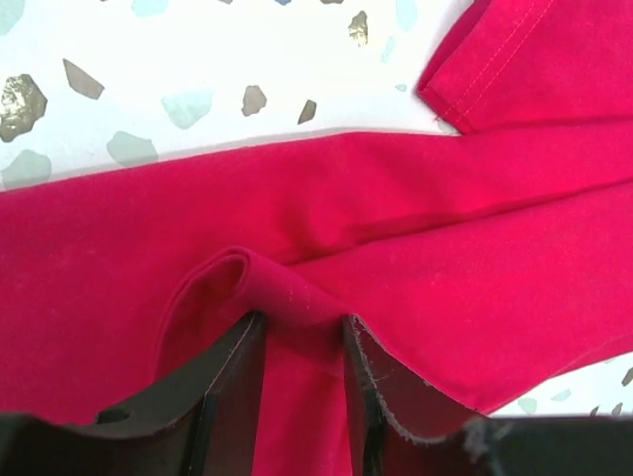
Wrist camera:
Query: the camera and the surface at (x=601, y=64) more than 100 millimetres apart?
Result: yes
Query: Which is nearest the camera out of the surface at (x=316, y=296) and the surface at (x=229, y=410)?
Result: the surface at (x=229, y=410)
Query: What is the distance between the camera and the surface at (x=237, y=387) (mm)?
Result: roughly 96 millimetres
Query: Give me the range from the camera to the surface at (x=112, y=108). Report lengths in mm.
Result: roughly 148 millimetres
Query: The surface at (x=107, y=19) to the surface at (x=601, y=64), how far (mm)?
Result: roughly 207 millimetres
